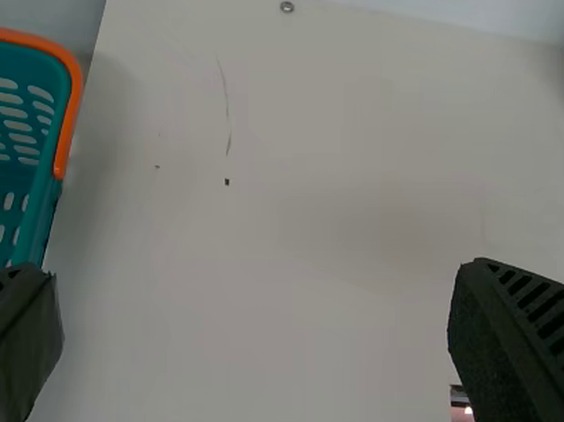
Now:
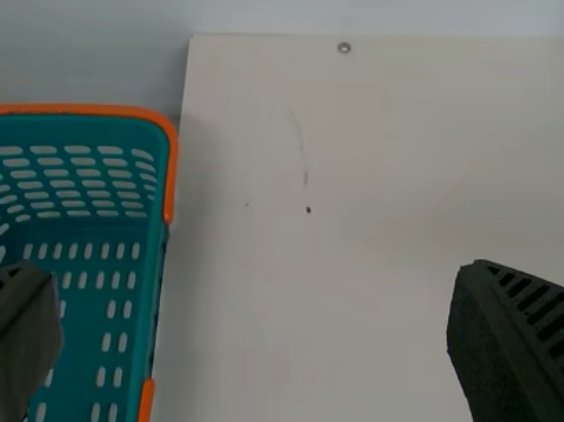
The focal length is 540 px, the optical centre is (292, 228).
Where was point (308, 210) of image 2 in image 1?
[226, 182]
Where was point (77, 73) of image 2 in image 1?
out of view
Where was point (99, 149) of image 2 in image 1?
out of view
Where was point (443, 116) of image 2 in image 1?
[384, 98]
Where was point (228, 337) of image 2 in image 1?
[117, 315]
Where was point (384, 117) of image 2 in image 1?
[321, 91]
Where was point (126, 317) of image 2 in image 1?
hidden
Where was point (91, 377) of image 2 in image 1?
out of view
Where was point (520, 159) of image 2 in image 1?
[456, 155]
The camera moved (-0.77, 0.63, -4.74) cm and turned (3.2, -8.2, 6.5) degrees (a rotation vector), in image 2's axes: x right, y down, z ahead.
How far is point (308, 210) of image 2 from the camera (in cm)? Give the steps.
Same point in image 1: (226, 182)
Lens distortion: small
Without the rotation = (226, 182) rotated by (-3.2, 8.2, -6.5) degrees = (301, 216)
Shift in x = 301 − 308 = -7 px, too small to triangulate
Depth ≈ 50.1 cm
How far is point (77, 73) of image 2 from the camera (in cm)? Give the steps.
Same point in image 1: out of view, so can't triangulate
Depth ≈ 64.0 cm
